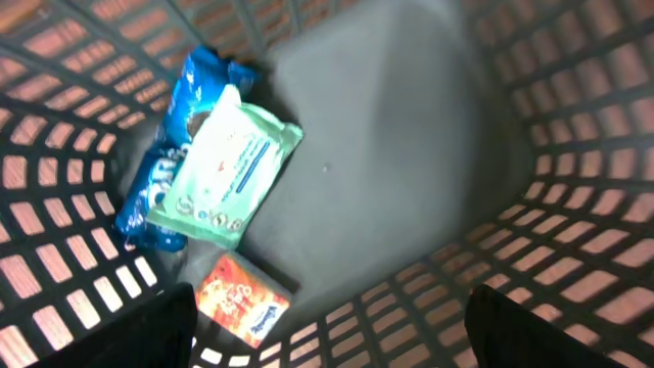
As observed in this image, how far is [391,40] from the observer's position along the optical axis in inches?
12.03

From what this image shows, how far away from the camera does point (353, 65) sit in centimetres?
30.4

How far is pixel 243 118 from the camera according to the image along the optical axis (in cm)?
27.5

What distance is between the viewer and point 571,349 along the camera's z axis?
6.1 centimetres

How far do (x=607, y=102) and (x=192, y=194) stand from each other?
32.3 cm

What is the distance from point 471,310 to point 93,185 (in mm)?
315

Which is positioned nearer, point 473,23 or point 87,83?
point 87,83

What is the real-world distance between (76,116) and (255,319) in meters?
0.214

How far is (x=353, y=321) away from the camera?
0.286 metres

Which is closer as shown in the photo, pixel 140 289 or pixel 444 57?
pixel 140 289

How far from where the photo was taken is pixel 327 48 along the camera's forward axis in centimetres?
29.8

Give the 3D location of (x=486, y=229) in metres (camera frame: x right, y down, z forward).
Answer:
(0.146, 0.042, 0.307)

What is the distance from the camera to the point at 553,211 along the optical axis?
277 mm

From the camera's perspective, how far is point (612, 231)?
22.3cm

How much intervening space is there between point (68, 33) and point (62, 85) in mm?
48

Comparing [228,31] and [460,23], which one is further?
[460,23]

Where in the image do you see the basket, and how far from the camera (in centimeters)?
(572, 153), 28.0 centimeters

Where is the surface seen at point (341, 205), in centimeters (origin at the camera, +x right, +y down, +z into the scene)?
(1.2, 2.0, 31.3)

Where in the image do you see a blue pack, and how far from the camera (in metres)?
(143,209), 0.287 metres
